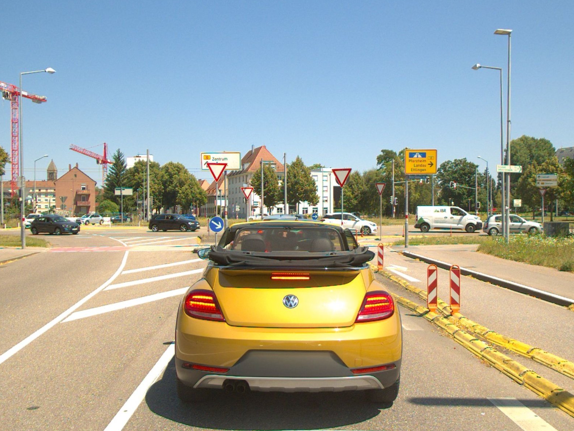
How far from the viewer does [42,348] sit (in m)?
6.96

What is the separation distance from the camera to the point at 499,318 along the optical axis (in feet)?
29.4

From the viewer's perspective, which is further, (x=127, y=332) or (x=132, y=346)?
(x=127, y=332)

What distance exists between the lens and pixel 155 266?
18.0 m

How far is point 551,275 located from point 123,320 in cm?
1005

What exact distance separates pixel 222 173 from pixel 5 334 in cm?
1554

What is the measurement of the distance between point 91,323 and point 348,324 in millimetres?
5543

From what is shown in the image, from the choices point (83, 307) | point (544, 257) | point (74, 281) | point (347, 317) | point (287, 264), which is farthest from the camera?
point (544, 257)

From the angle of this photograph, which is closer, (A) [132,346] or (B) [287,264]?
(B) [287,264]

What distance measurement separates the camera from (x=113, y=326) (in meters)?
8.19

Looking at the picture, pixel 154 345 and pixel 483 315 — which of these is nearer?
pixel 154 345

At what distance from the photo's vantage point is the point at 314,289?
14.1 ft

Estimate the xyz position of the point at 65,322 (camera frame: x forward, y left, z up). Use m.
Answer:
(8.63, 3.23, -1.49)

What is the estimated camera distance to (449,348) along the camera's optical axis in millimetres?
6917

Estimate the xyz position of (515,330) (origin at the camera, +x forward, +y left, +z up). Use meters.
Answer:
(7.97, -3.11, -1.50)

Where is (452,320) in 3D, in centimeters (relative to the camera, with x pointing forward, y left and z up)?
(862, -243, -147)

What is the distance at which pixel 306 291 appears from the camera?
13.9 feet

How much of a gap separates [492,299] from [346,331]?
7.75 meters

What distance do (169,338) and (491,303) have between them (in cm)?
598

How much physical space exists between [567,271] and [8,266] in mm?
17413

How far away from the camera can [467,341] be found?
7.11m

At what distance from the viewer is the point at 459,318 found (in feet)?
28.1

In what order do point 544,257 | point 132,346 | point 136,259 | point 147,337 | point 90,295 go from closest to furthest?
point 132,346, point 147,337, point 90,295, point 544,257, point 136,259
